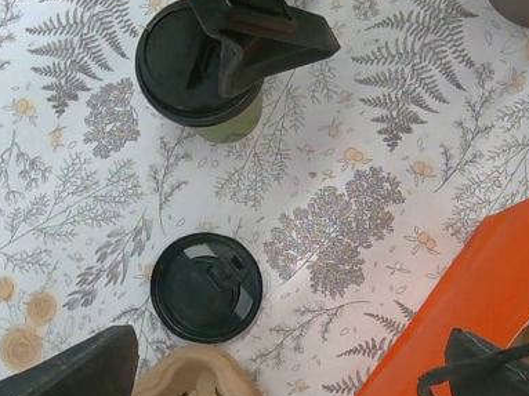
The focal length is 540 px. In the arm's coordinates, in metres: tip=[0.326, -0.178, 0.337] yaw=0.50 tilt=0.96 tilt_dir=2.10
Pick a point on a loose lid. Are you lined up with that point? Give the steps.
Loose lid: at (207, 287)
Going straight down, the gripper lands at: (312, 325)
Gap right in the image ~ -0.088 m
Gap up in the image ~ 0.032 m
Image right, in the arm's axes = (cos(yaw), sin(yaw)) = (cos(0.50), sin(0.50)) = (0.878, 0.479)
Image up, in the arm's axes = (-sin(yaw), cos(yaw)) = (-0.479, 0.878)
Move = gap right * image right + gap up * image up = -0.088 * (0.878, 0.479) + 0.032 * (-0.479, 0.878) = (-0.093, -0.014) m
Target = tip + move = (0.326, -0.178) + (-0.093, -0.014) = (0.233, -0.192) m
Distance to move = sqrt((-0.093)**2 + (-0.014)**2) = 0.094 m
Lined up (within 0.02 m)? 0.094 >= 0.02, so no
